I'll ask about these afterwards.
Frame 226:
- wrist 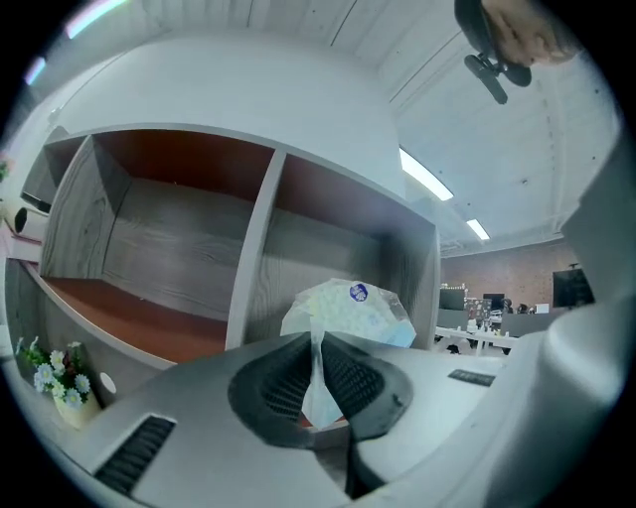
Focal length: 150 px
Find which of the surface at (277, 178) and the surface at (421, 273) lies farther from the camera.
surface at (421, 273)
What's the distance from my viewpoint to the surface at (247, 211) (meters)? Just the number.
0.238
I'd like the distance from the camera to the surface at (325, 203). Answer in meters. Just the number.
0.221
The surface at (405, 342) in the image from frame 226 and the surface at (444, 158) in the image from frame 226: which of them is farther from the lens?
surface at (444, 158) in the image from frame 226
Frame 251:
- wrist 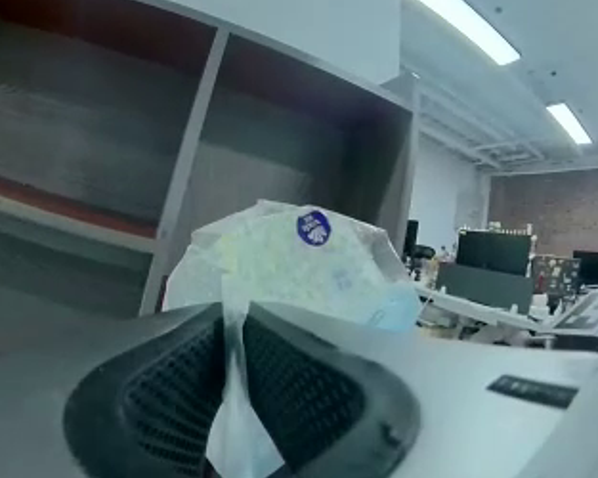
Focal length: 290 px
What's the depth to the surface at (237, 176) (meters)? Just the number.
0.379
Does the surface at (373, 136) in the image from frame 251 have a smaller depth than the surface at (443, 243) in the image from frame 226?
Yes.
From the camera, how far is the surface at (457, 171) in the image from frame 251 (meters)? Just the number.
4.528
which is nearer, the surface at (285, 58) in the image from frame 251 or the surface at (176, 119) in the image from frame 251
surface at (285, 58) in the image from frame 251
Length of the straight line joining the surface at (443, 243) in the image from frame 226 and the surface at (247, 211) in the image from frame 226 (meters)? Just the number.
5.237
